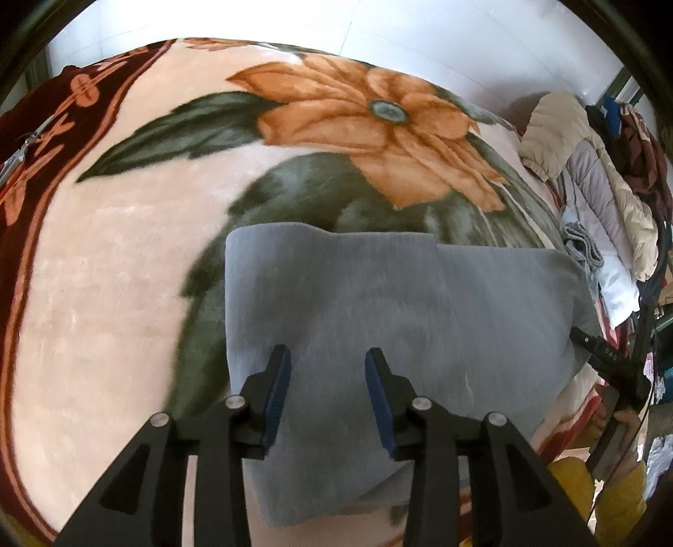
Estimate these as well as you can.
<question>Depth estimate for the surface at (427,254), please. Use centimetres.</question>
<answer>17.9</answer>
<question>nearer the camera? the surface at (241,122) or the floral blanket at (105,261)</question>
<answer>floral blanket at (105,261)</answer>
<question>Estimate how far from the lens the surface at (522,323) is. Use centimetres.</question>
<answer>19.1</answer>
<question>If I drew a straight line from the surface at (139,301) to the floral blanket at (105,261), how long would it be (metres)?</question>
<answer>0.049</answer>
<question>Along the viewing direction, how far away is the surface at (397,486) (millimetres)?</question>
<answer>113</answer>
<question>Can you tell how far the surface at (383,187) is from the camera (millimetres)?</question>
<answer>230</answer>
